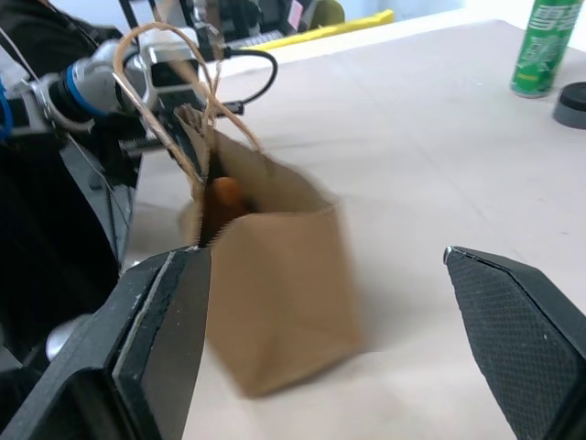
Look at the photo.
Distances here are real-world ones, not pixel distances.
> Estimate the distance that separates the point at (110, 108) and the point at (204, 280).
0.39 metres
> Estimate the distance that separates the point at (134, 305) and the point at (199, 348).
0.03 metres
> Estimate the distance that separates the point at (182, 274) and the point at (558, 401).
0.07 metres
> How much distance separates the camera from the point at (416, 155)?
0.44 metres
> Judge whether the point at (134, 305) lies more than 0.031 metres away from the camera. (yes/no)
Yes
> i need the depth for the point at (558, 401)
0.06 metres
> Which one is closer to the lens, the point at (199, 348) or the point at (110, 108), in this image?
The point at (199, 348)
